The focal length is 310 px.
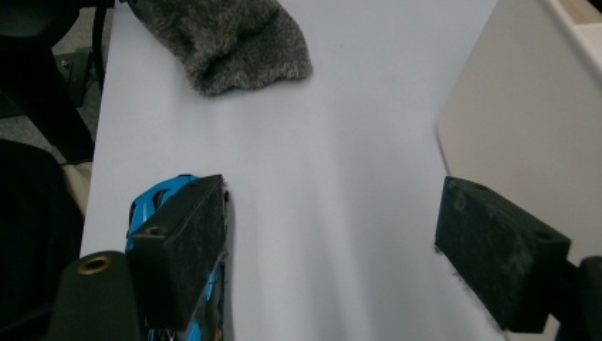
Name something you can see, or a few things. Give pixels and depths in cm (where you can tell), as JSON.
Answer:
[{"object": "car", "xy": [152, 203]}, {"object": "cloth", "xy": [229, 37], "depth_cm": 29.3}]

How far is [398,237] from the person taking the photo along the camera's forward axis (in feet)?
0.75

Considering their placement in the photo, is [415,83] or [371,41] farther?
[371,41]

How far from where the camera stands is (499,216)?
7.3cm

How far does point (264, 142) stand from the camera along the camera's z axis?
0.28 meters

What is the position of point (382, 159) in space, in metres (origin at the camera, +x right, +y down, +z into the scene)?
(0.070, -0.010, 0.262)

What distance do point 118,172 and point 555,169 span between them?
30.4cm

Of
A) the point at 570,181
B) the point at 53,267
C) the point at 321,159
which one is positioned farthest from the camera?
the point at 53,267

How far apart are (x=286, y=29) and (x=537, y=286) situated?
315 mm

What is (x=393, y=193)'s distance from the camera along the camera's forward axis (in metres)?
0.25

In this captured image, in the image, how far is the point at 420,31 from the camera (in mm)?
340

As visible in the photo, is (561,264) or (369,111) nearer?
(561,264)

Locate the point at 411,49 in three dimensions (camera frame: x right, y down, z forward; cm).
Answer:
(11.9, -13.0, 32.7)

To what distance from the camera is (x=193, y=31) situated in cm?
28.9

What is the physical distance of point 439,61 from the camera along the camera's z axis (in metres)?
0.32

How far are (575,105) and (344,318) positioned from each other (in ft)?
0.56

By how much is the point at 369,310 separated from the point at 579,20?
0.618ft

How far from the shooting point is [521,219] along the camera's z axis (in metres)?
0.07
